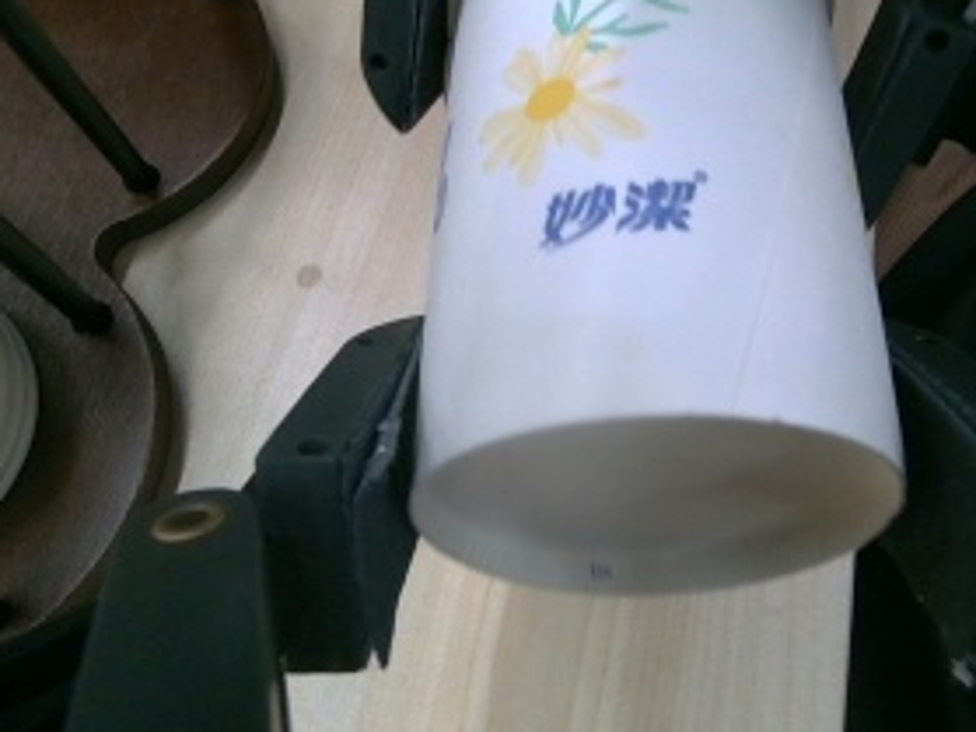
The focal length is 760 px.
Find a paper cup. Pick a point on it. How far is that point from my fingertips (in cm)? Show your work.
Where the fingertips would meet: at (636, 365), depth ≈ 11.2 cm
Paper cup: at (662, 439), depth ≈ 7.0 cm
Ahead = object depth - fingertip depth = 7.0 - 11.2 = -4.2 cm
Right of the fingertips ≈ -0.2 cm
Down from the fingertips ≈ 0.4 cm
Total distance = sqrt(ahead^2 + right^2 + down^2) = sqrt((-4.2)^2 + (-0.2)^2 + 0.4^2) = 4.2 cm
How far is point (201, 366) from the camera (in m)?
0.183
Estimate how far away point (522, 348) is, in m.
0.071
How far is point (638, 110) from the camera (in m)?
0.077
